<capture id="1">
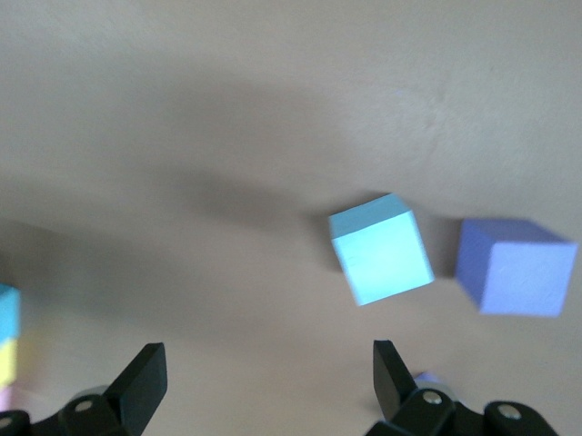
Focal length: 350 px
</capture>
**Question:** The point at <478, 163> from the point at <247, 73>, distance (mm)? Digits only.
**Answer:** 208

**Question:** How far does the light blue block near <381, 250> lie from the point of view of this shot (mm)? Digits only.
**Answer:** 266

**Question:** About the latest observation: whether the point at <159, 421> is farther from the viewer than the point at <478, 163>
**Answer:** yep

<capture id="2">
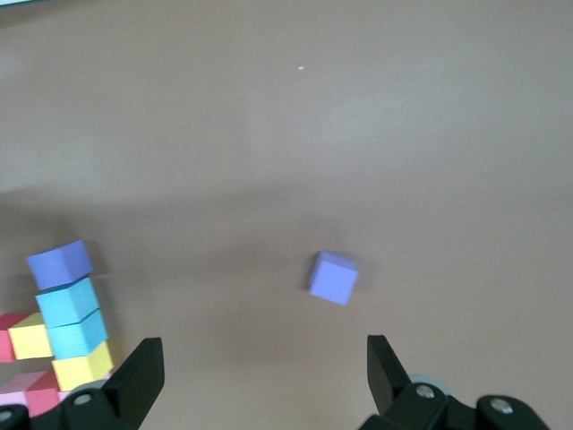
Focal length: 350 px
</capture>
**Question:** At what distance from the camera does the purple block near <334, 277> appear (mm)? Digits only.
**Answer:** 555

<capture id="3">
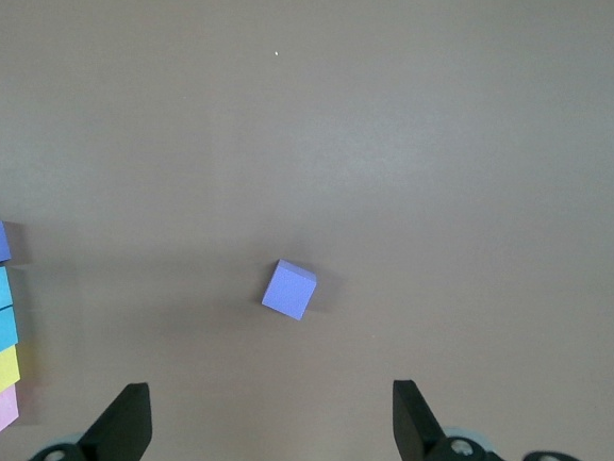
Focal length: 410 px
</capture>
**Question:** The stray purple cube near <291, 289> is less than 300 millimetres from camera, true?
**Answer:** nope

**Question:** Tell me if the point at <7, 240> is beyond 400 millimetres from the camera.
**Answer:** yep

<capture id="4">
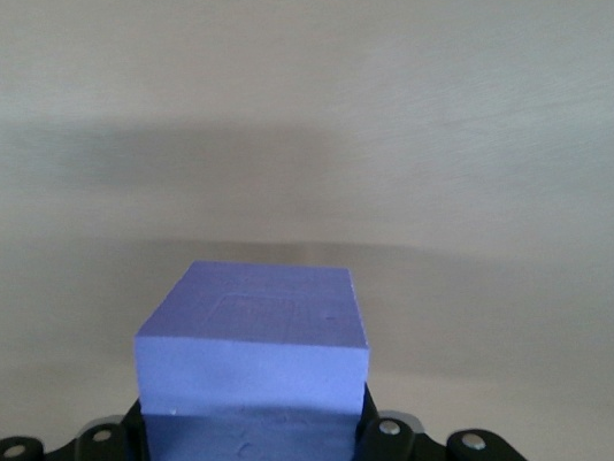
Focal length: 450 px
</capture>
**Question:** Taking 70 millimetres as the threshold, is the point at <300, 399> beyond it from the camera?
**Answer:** yep

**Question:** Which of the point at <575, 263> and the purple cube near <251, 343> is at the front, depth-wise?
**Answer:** purple cube near <251, 343>

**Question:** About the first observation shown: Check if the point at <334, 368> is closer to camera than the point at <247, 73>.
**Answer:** nope

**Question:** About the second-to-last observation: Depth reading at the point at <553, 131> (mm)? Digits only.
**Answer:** 617

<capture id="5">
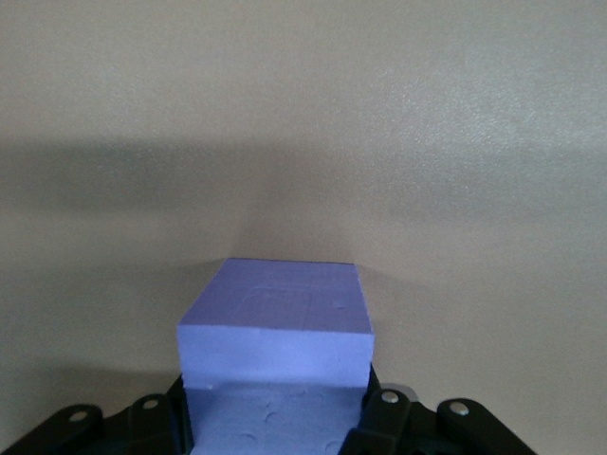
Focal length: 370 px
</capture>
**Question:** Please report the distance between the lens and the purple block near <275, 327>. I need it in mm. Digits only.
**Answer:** 111

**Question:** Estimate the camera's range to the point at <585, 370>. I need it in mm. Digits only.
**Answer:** 175

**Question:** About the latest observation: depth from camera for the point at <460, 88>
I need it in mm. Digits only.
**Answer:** 150

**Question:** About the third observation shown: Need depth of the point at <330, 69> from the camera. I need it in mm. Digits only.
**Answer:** 605

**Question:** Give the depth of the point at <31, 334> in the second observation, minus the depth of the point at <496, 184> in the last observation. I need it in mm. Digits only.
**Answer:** 440

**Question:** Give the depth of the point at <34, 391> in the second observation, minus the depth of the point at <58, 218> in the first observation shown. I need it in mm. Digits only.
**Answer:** 271

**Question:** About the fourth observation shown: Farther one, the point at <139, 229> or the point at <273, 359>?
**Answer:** point at <139, 229>

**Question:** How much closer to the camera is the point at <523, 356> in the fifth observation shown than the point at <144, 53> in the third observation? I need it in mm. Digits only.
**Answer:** 424

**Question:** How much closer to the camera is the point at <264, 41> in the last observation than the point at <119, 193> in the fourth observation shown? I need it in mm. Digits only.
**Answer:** 68

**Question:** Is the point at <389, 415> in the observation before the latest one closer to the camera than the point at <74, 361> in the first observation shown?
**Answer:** yep

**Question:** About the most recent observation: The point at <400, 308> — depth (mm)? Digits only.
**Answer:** 171

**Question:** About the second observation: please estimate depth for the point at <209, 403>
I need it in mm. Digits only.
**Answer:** 675

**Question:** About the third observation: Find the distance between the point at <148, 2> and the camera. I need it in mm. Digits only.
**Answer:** 592

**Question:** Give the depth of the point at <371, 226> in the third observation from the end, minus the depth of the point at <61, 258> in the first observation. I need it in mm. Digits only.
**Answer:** 278

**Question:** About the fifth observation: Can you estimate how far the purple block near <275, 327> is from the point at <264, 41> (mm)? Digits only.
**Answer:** 112

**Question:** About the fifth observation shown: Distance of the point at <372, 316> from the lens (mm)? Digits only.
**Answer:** 172

